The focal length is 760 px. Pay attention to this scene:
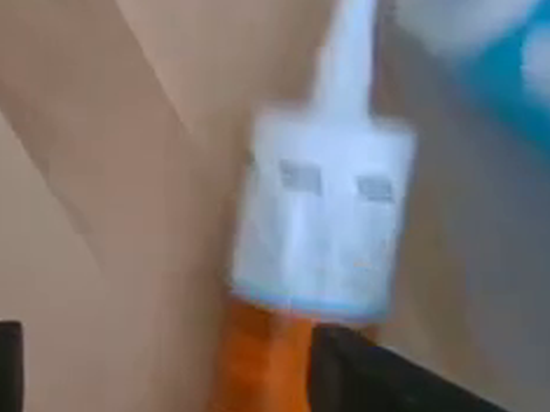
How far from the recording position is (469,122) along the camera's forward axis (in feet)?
1.013

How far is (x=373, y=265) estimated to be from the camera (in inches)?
9.52

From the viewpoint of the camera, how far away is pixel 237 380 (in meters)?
0.247

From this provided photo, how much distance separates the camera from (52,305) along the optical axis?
245mm

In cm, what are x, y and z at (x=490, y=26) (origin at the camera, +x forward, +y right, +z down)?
(25.3, 6.3, -5.4)

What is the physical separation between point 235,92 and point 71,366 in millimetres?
109

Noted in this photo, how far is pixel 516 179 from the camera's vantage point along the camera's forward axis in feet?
1.064

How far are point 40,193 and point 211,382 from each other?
9.5 cm

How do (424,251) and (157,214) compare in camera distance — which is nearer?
(157,214)

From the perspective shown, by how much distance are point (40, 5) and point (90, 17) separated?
0.016 metres

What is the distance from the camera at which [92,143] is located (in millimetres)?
243

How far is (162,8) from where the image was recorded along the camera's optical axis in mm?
248

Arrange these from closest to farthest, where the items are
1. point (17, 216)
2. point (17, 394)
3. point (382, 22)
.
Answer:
point (17, 394) → point (17, 216) → point (382, 22)

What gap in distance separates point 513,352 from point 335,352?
262mm

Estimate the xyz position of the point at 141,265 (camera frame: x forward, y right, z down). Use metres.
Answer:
(0.258, -0.046, 0.020)

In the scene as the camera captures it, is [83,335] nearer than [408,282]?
Yes

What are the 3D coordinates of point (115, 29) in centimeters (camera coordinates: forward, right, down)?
(24.1, -5.1, -5.7)

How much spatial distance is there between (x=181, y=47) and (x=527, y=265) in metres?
0.174

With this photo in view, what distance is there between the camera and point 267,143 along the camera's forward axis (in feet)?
0.791

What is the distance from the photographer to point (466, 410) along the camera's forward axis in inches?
3.25

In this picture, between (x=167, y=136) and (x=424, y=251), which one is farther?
(x=424, y=251)

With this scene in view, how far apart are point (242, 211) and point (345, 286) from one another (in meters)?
0.040

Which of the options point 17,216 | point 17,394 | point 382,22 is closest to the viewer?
point 17,394
